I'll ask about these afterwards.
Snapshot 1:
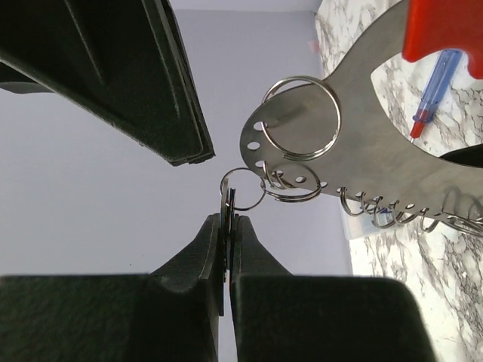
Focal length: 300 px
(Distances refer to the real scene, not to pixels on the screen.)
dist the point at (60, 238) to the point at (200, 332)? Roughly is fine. Approximately 678mm.
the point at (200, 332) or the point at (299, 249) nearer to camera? The point at (200, 332).
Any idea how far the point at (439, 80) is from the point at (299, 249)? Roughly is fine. Approximately 432mm.
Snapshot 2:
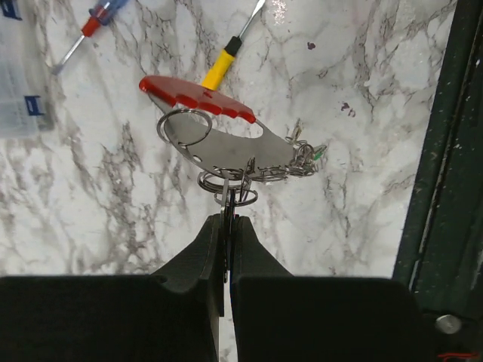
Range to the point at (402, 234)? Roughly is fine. Approximately 378mm.
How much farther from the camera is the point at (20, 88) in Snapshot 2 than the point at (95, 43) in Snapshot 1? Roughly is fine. 289mm.
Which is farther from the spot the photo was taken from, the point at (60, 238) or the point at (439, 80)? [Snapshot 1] The point at (60, 238).
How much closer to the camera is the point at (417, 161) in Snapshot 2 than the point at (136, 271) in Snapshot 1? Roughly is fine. 276mm.
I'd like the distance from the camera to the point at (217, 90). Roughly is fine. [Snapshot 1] Approximately 725mm.
